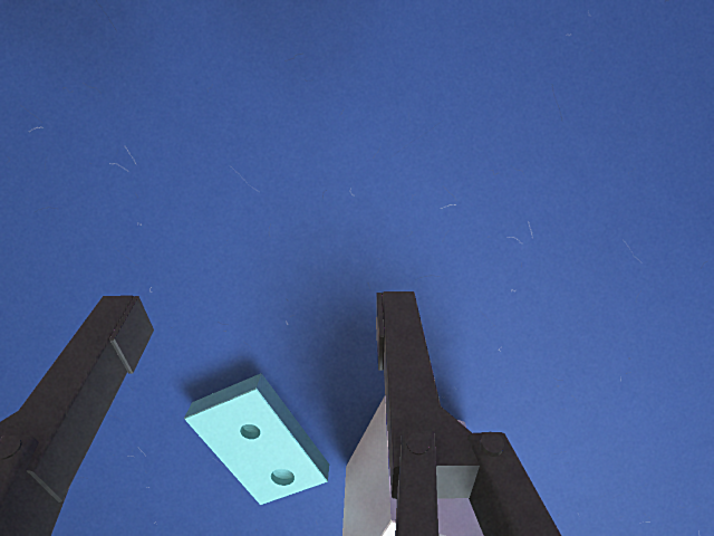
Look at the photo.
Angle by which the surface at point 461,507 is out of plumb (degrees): 0°
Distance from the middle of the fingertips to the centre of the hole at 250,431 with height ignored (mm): 120mm
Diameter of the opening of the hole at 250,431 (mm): 11mm
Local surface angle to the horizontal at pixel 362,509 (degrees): 90°
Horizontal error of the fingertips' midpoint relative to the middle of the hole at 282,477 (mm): 152mm
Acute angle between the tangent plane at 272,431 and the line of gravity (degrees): 90°
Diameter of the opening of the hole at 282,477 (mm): 14mm
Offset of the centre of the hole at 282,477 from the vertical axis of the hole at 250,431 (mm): 39mm
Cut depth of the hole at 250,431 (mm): 5mm
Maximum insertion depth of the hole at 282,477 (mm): 4mm
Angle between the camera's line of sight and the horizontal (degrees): 65°
